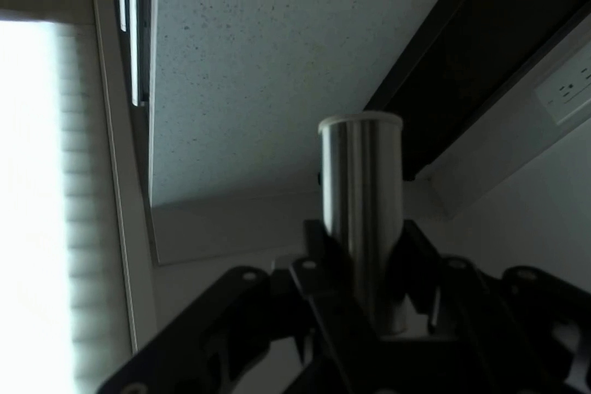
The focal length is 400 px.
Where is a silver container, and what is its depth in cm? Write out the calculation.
Location: (361, 175)
Edges: (323, 223), (403, 222)
Apparent size = √((403 − 323)² + (223 − 222)²) = 80 px
Real size ≈ 2.9 cm
Depth = focal length × real size / apparent size = 400 × 2.9 / 80 = 14.5 cm
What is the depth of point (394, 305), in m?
0.141
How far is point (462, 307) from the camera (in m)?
0.097
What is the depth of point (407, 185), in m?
0.894
